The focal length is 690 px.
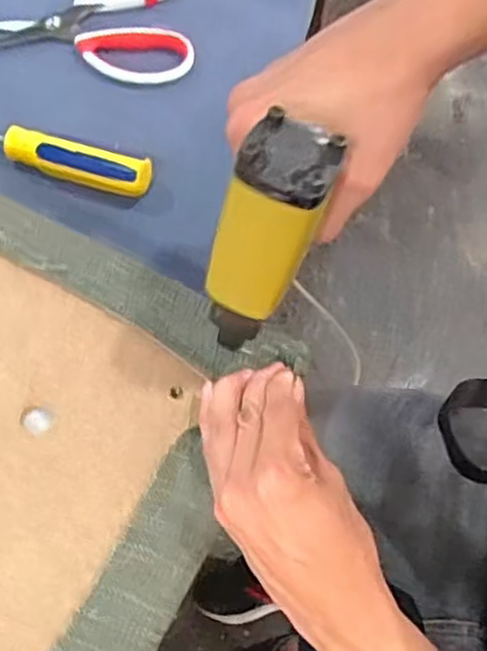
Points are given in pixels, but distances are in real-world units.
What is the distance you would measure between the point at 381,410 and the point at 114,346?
27.1cm

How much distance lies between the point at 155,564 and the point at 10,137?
0.342 m

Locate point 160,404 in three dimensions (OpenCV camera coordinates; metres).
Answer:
(-0.050, 0.048, 0.410)

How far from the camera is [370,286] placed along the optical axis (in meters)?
1.380

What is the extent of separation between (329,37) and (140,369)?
19.9 centimetres

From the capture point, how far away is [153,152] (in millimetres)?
560

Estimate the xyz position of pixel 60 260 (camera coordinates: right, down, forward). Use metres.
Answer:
(-0.116, -0.039, 0.441)

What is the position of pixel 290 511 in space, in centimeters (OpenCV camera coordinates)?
(2.3, 9.0, 33.0)

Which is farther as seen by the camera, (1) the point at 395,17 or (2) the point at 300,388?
(2) the point at 300,388

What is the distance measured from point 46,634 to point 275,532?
0.136 m

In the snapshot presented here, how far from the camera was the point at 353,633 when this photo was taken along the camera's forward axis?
333 millimetres

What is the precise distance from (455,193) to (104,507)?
1.236 meters

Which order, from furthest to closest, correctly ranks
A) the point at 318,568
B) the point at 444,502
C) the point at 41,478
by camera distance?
the point at 444,502 > the point at 41,478 > the point at 318,568

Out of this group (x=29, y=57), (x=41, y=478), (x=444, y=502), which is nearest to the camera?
(x=41, y=478)

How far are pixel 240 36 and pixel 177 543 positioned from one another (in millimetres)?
429

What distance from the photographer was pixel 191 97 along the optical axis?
58.0 centimetres

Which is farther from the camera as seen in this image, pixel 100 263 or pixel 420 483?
pixel 420 483

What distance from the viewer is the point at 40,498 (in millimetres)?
375

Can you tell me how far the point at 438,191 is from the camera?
4.779 feet

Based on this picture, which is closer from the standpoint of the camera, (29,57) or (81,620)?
(81,620)

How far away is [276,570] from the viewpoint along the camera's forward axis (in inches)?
13.63

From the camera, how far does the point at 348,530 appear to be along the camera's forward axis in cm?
34.6

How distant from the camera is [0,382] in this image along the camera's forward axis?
0.403 meters
